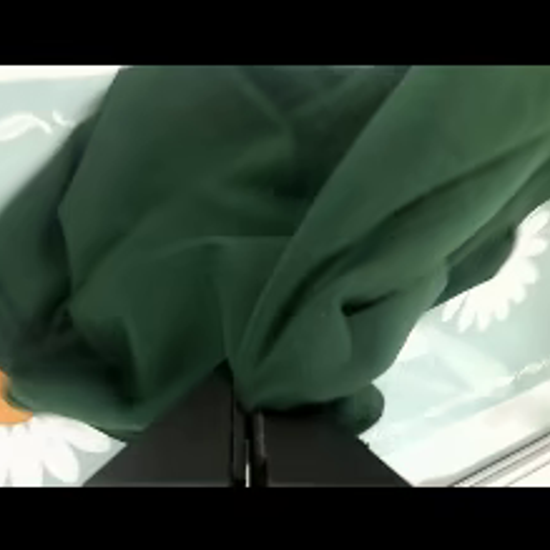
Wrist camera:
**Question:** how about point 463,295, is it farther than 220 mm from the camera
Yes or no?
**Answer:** yes

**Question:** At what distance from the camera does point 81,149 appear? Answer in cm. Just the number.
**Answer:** 26.2

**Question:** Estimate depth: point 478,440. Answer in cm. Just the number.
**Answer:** 46.6

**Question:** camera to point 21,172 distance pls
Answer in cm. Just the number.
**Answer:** 25.3

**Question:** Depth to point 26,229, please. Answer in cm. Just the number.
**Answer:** 25.5

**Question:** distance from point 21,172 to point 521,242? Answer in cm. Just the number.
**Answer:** 33.1

